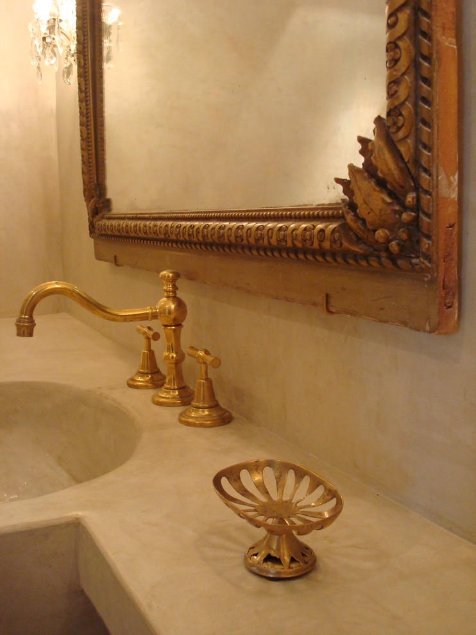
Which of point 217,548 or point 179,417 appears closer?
point 217,548

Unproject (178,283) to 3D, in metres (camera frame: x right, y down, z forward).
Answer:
(-0.10, -0.06, 1.04)

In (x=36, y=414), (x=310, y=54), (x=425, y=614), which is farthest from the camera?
(x=36, y=414)

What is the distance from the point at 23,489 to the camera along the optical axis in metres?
1.04

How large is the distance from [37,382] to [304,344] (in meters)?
0.56

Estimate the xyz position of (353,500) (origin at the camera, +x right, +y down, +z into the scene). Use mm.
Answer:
(115, 183, 626)

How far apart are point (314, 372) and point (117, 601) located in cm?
33

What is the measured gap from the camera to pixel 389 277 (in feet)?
1.84

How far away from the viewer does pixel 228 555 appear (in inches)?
20.9

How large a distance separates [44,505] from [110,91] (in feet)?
2.91

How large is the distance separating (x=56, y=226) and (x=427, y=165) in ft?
4.67

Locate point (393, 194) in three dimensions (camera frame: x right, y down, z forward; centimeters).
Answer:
(13, -10, 53)

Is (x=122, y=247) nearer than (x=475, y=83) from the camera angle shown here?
No

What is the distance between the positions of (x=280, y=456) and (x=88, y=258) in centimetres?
93

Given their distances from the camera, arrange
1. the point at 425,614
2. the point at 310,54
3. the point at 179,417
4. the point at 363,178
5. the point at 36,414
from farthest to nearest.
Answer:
the point at 36,414
the point at 179,417
the point at 310,54
the point at 363,178
the point at 425,614

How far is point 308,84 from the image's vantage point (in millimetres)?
658

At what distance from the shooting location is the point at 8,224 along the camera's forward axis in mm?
1686

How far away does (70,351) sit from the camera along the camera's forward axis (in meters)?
1.30

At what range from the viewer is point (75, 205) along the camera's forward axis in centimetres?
159

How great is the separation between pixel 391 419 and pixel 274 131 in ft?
1.14

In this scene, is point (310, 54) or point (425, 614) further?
point (310, 54)

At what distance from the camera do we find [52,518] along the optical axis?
591mm

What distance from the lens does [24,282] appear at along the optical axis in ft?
5.65
